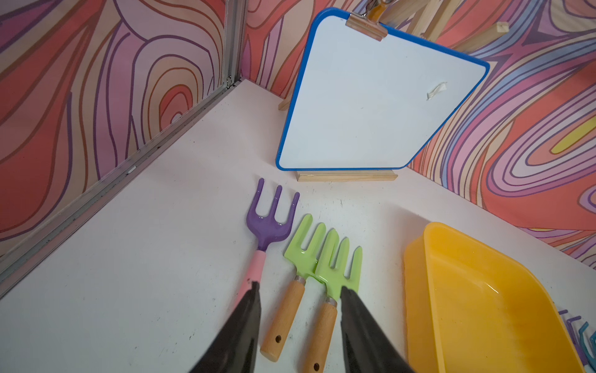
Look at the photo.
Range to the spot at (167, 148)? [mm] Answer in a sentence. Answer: Relative to the camera, the spot at (167, 148) sits at a depth of 337mm.
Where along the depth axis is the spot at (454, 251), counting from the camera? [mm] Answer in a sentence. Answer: The spot at (454, 251) has a depth from the camera of 378mm.
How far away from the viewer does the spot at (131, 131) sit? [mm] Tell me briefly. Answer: The spot at (131, 131) lies at roughly 338mm from the camera.
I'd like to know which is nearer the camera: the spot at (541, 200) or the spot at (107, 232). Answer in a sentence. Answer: Of the spot at (541, 200) and the spot at (107, 232), the one in front from the camera's view is the spot at (107, 232).
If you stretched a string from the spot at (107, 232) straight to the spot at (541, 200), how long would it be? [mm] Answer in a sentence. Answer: In the real scene, the spot at (107, 232) and the spot at (541, 200) are separated by 903mm, point to point.
